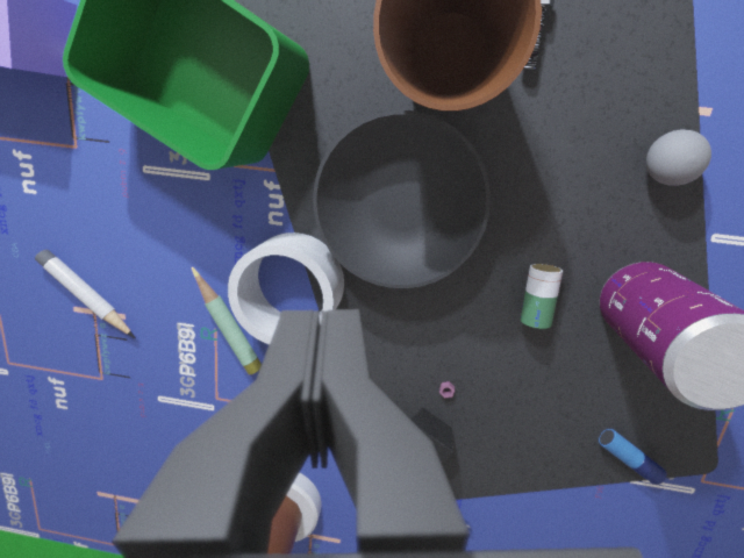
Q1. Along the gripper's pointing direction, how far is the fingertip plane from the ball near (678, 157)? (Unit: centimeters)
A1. 22.1 cm

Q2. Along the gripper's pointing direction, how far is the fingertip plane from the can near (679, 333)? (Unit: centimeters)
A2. 11.7 cm

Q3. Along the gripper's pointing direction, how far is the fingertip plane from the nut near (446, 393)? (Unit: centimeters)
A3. 20.2 cm

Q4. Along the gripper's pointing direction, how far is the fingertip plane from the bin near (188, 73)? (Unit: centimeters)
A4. 32.9 cm

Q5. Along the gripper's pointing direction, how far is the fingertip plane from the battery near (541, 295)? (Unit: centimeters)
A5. 20.8 cm

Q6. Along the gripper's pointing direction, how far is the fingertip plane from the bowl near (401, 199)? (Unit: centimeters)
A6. 26.9 cm

